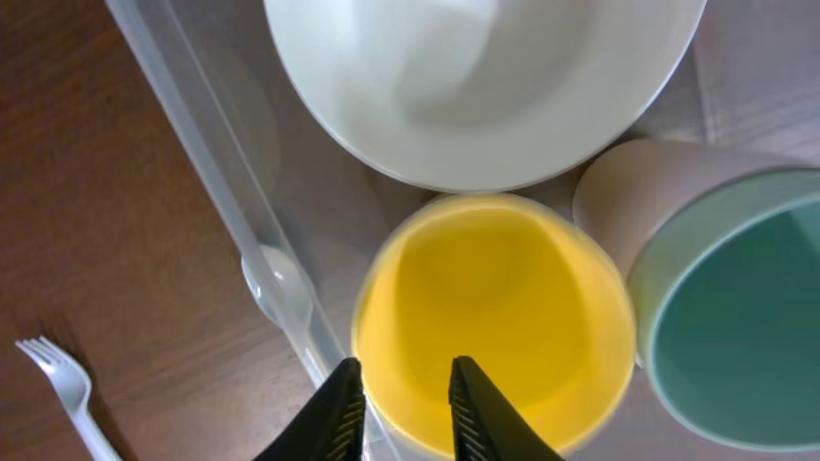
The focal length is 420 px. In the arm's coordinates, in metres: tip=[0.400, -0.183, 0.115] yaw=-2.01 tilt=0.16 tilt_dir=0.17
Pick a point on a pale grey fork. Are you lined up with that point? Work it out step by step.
Pale grey fork: pixel (67, 375)
Going straight down, the gripper lands at: (433, 222)
Offset right in the image ≈ -0.230 m
Offset up in the image ≈ -0.109 m
Image right, in the arm's axes = (cos(yaw), sin(yaw)) = (cos(-2.01), sin(-2.01)) = (-0.425, -0.905)
Image up, in the arm's axes = (-sin(yaw), cos(yaw)) = (0.905, -0.425)
Move = offset right × image right + offset up × image up = -0.230 × (-0.425, -0.905) + (-0.109) × (0.905, -0.425) = (-0.001, 0.254) m
Target = tip + move = (0.400, -0.183) + (-0.001, 0.254) = (0.399, 0.071) m
Distance to move = √((-0.001)² + 0.254²) = 0.254 m
Lined up (within 0.02 m)? 0.254 ≥ 0.02, so no
